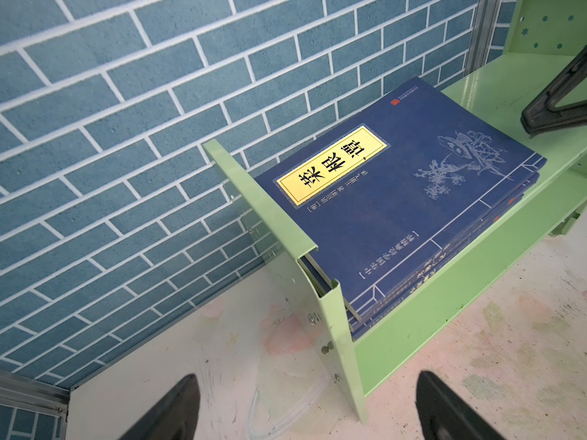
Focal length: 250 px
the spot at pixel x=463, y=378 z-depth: 34.4cm
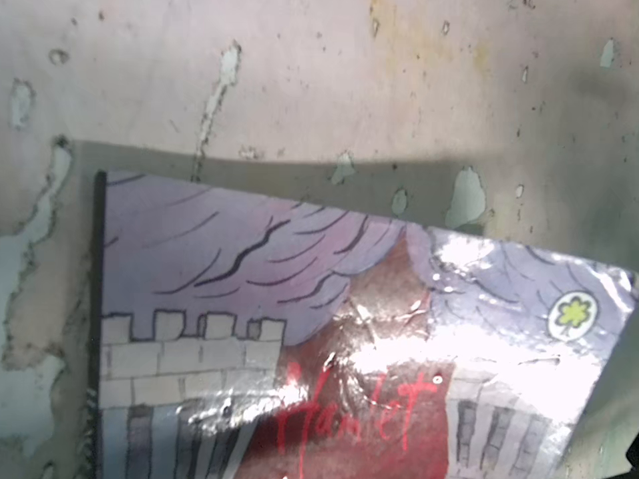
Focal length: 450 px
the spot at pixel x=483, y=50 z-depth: 15.5cm
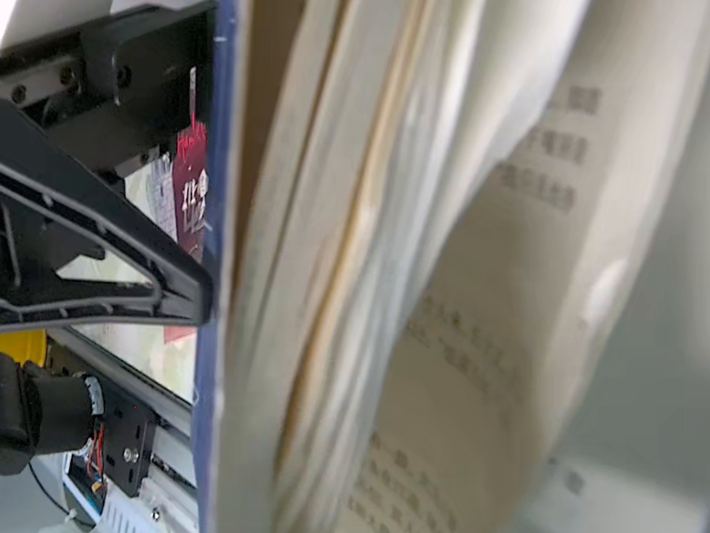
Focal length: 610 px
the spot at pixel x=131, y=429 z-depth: 49.0cm
